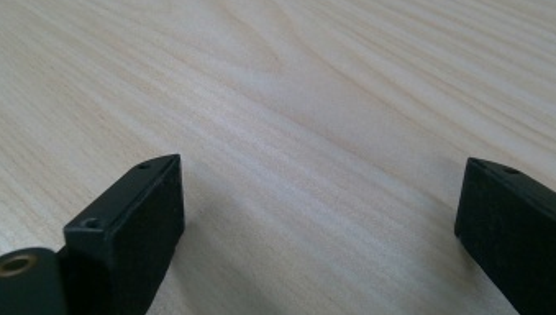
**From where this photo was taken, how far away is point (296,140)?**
Its depth is about 11.7 cm.

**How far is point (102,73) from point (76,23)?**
I'd say 3.1 cm.

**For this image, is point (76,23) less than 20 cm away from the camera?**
yep

